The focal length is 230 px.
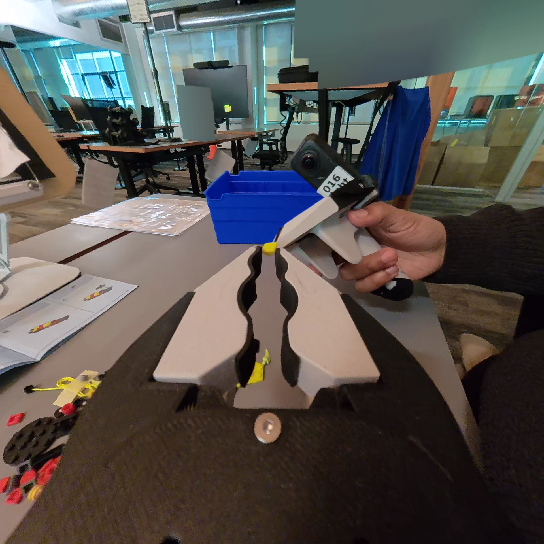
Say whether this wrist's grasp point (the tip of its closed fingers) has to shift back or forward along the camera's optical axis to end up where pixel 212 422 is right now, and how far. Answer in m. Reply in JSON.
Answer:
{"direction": "back", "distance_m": 0.102}

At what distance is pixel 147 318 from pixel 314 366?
28.0 cm

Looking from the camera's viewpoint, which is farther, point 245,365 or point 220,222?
point 220,222

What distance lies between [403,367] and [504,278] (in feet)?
0.89

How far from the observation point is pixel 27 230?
222.6cm

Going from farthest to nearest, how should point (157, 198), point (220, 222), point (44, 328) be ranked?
1. point (157, 198)
2. point (220, 222)
3. point (44, 328)

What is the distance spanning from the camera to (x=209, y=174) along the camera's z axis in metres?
3.16

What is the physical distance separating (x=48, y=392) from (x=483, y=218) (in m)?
0.47

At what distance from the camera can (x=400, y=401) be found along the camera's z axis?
0.193 ft

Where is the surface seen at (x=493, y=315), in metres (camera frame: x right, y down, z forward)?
(1.217, 0.241, 1.256)

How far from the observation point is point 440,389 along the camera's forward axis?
21.4 centimetres

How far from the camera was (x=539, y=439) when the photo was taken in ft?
0.46

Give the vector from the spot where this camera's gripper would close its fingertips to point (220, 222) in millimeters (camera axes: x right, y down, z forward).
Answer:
(-96, -78, 276)

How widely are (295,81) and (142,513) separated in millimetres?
1857

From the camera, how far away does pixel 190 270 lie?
0.38 meters

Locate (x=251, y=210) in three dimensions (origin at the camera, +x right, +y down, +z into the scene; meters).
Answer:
(-0.037, -0.110, 0.410)

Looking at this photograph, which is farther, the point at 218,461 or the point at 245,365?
the point at 245,365

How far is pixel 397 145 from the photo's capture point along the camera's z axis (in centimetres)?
159.1

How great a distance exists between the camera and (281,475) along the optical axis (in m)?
0.04

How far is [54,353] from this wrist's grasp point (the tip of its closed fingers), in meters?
0.27

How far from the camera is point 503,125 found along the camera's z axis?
10.466 feet

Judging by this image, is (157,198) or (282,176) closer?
(282,176)

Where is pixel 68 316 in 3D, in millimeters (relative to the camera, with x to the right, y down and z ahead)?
(-256, 57, 287)

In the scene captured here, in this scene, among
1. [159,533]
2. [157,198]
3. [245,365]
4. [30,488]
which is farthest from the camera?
[157,198]

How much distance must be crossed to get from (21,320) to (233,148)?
14.110 feet

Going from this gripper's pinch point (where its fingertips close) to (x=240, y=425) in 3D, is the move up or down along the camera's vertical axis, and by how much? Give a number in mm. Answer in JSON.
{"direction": "down", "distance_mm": 48}

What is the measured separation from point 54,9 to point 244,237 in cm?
802.5
